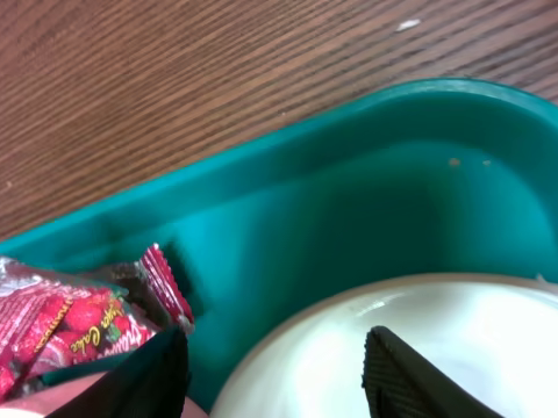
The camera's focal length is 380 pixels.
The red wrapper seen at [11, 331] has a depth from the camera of 135mm.
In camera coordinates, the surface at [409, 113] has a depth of 103mm.
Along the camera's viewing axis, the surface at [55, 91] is 155mm out.
